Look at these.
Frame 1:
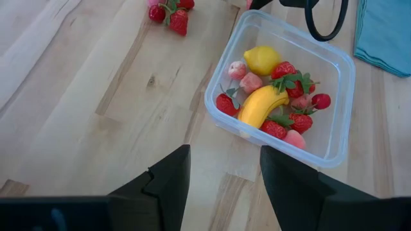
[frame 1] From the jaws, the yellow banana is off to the right as seen in the photo.
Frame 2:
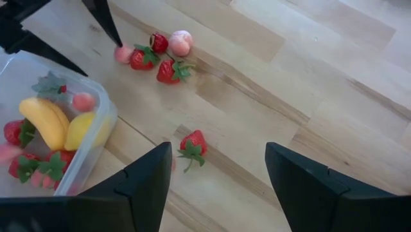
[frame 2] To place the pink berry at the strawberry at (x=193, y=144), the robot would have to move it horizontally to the right in the image.
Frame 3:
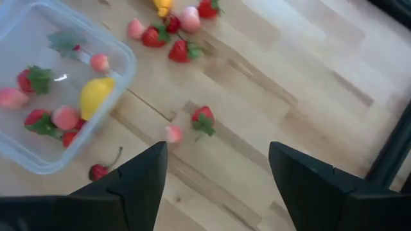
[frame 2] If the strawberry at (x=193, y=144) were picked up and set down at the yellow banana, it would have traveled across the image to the left.
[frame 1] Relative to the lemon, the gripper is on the left.
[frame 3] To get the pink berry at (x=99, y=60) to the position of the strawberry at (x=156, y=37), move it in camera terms 7.5 centimetres right, 3.4 centimetres up and 0.8 centimetres forward.
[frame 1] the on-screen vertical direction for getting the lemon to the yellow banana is down
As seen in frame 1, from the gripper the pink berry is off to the right.
